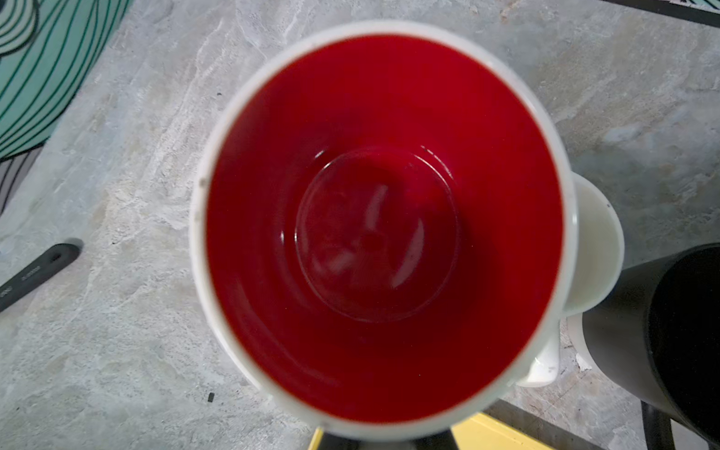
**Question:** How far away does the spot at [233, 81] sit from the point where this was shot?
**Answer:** approximately 33.6 centimeters

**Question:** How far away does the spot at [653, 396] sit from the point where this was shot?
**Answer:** approximately 14.4 centimeters

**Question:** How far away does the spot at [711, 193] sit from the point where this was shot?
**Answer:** approximately 23.2 centimeters

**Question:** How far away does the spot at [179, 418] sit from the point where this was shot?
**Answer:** approximately 27.2 centimeters

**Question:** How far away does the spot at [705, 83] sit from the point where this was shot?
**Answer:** approximately 24.9 centimeters

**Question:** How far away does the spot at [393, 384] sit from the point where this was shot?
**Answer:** approximately 7.7 centimeters

